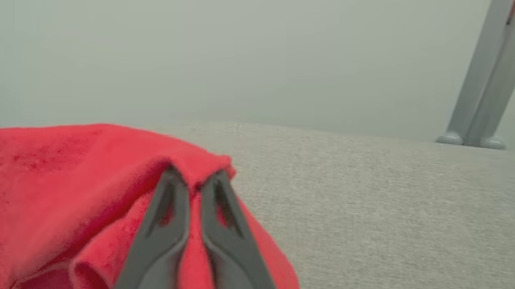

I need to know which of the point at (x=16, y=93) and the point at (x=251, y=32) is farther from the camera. The point at (x=16, y=93)
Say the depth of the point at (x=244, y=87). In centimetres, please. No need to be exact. 76 cm
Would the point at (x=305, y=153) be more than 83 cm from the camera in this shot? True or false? False
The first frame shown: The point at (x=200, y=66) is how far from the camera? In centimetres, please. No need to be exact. 75 cm
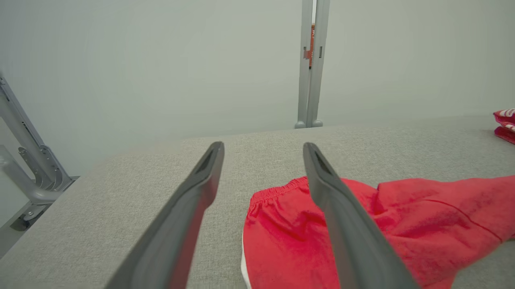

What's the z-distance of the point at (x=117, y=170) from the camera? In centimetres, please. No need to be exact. 35 cm
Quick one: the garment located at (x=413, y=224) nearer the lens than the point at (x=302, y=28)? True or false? True
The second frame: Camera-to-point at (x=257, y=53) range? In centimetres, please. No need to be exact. 61 cm
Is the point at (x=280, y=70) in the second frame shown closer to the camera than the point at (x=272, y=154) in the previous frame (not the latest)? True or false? False
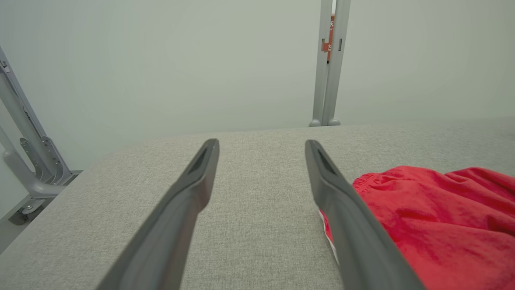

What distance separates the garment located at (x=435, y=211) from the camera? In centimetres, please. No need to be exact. 19 cm
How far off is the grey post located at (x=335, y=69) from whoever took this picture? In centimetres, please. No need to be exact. 65 cm
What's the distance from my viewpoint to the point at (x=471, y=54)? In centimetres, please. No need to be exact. 63 cm
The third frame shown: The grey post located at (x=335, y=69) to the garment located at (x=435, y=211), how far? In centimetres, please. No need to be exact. 56 cm
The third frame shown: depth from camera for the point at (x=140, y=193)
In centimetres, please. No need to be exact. 29 cm
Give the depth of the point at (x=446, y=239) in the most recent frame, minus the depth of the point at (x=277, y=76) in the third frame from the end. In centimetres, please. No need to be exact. -57 cm
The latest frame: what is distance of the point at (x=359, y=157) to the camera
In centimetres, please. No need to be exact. 33 cm
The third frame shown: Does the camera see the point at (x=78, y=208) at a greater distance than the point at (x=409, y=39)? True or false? False
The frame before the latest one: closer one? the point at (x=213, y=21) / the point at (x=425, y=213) The point at (x=425, y=213)
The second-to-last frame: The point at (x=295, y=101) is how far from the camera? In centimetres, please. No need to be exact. 71 cm
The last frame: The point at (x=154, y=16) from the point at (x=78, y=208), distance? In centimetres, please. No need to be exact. 52 cm
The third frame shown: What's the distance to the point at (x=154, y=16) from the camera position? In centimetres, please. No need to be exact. 56 cm
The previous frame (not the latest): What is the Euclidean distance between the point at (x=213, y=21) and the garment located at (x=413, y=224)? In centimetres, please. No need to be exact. 63 cm
